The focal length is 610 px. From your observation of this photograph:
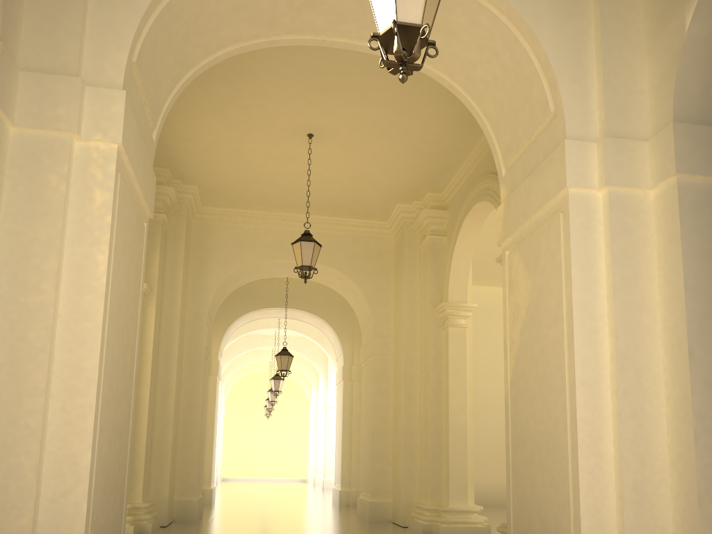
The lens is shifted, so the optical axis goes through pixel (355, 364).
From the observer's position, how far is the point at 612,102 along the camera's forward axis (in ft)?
17.0

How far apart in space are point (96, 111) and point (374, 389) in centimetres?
940

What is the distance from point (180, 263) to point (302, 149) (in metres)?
3.38

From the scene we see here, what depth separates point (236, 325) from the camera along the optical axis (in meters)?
18.2

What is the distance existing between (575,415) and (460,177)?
7.51 metres

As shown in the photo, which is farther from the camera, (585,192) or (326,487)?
(326,487)

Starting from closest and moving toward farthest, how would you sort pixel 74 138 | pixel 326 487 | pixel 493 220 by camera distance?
pixel 74 138
pixel 493 220
pixel 326 487

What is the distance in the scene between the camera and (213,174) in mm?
11557

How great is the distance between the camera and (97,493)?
173 inches

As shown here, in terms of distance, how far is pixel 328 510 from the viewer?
50.6ft

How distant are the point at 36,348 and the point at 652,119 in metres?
5.17

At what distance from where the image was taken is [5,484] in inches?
156

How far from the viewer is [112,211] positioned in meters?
4.47

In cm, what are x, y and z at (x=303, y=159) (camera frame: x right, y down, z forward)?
(-94, -367, 1092)

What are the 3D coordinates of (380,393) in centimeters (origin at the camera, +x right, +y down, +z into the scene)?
(54, 65, 1329)

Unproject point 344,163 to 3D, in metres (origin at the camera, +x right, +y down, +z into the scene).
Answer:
(-0.21, -3.64, 11.05)

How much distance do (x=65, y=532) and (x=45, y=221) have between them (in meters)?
2.14

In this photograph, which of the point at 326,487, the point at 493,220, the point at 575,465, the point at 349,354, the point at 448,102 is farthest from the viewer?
the point at 326,487

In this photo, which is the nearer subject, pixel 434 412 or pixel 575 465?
pixel 575 465

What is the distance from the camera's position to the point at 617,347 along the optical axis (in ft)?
15.9

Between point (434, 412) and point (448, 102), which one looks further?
point (434, 412)

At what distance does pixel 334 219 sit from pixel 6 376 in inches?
400

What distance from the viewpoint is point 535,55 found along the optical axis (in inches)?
214
